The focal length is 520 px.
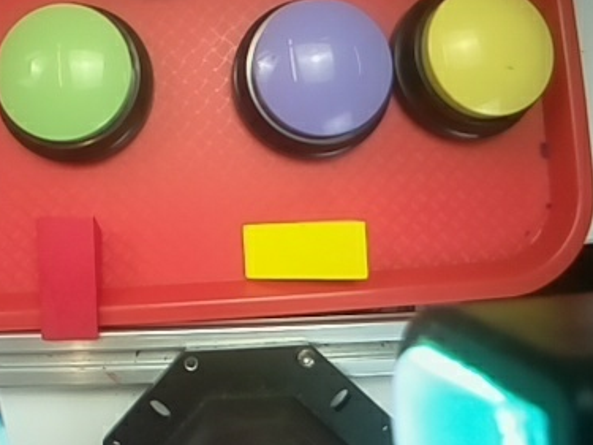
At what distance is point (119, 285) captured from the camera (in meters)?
0.30

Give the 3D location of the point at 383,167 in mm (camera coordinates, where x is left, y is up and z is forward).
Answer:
(-52, 33, 325)

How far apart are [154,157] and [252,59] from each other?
8.1cm

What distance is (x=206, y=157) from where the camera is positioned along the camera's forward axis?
1.009 feet

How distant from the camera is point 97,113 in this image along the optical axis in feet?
0.89

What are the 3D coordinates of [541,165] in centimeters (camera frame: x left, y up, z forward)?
(-15.2, 3.5, 34.4)

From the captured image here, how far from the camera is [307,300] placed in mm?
307

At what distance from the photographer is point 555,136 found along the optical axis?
1.111ft

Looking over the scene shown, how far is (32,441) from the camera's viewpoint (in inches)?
11.60

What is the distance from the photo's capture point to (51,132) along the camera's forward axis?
0.27 metres

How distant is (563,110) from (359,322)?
6.95 inches

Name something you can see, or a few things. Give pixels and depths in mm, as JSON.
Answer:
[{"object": "green button", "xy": [64, 76], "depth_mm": 264}, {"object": "tray", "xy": [198, 276], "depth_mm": 309}, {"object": "yellow button", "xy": [489, 54], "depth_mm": 295}]

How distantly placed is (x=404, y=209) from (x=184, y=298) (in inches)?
5.57

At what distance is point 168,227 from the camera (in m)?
0.30

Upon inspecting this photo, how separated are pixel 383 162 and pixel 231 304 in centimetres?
12.4
